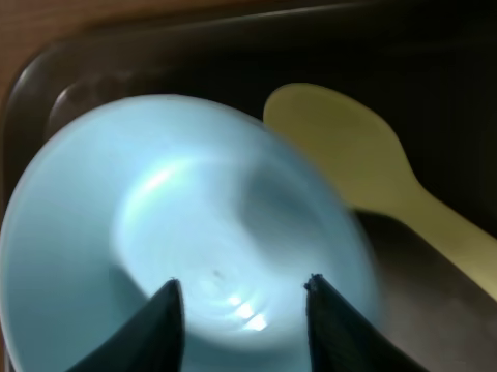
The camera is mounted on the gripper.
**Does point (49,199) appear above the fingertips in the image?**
Yes.

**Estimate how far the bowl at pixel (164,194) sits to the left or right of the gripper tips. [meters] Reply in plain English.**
Measured sideways from the fingers, the position of the bowl at pixel (164,194) is 0.029 m left.

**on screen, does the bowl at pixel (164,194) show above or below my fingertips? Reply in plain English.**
The bowl at pixel (164,194) appears above the fingertips in the photo.

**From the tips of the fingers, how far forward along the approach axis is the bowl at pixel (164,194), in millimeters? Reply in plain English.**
Only counting the approach direction, the bowl at pixel (164,194) is forward of the fingertip plane by 47 mm.

